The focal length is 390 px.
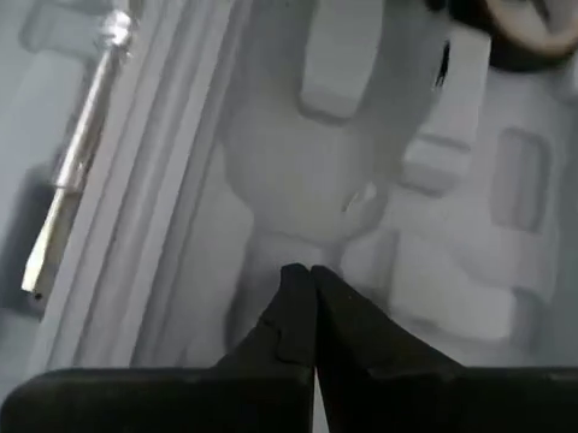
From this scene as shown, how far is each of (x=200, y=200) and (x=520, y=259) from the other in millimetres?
108

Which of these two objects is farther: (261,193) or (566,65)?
(566,65)

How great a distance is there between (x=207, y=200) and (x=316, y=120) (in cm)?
4.4

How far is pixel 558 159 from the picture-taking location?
14.0 centimetres

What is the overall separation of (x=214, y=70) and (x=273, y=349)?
96mm

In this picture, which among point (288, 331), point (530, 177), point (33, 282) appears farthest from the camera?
point (530, 177)

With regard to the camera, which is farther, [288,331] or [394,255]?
[394,255]

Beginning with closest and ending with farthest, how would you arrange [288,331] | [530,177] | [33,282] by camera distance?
[288,331], [33,282], [530,177]

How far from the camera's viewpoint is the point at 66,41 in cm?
12.1

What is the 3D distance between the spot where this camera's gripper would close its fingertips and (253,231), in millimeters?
27

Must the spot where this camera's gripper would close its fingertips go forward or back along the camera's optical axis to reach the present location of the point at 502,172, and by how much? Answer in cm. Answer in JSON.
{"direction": "forward", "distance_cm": 2.8}

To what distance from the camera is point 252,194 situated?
0.123 m

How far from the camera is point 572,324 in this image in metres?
0.127

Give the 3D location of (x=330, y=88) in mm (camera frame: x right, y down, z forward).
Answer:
(13, -41, 125)

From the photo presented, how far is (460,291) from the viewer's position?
0.126 metres

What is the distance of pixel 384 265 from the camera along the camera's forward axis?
12.4 cm

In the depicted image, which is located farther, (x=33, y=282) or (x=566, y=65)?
(x=566, y=65)

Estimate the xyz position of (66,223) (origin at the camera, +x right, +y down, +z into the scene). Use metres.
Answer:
(-0.066, 0.002, 0.114)

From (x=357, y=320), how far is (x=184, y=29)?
0.105 meters

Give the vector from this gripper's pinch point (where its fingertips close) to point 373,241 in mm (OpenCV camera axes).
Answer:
(20, -12, 15)

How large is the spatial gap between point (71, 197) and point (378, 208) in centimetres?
9.5

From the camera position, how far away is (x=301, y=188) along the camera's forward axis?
125 millimetres

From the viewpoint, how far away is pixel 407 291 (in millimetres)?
123

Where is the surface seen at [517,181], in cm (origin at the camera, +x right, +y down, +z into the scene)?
(8.0, -1.2, 13.8)

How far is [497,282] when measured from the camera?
0.129 meters

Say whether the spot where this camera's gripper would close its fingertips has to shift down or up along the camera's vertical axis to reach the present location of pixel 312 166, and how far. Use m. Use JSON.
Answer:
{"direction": "up", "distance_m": 0.036}

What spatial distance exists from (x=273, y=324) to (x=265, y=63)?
0.307 ft
